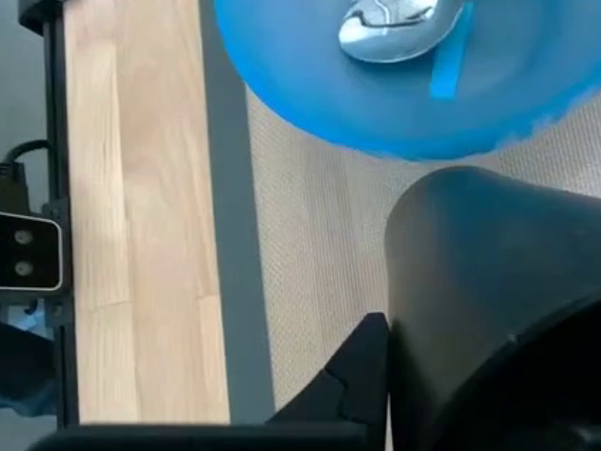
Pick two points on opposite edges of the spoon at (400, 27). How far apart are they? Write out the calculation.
Actual size ≈ 5.2 cm
Endpoints: (341, 27), (452, 27)
Size in pixels = 452 − 341 = 111 px
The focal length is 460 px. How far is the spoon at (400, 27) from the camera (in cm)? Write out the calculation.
Distance from the camera = focal length × actual size / size in pixels = 460 × 5.2 / 111 = 21.5 cm
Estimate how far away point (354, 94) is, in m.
0.215
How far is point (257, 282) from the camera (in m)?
0.234
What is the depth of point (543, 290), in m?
0.066
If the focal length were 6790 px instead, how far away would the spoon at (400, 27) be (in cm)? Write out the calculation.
Distance from the camera = focal length × actual size / size in pixels = 6790 × 5.2 / 111 = 318.1 cm
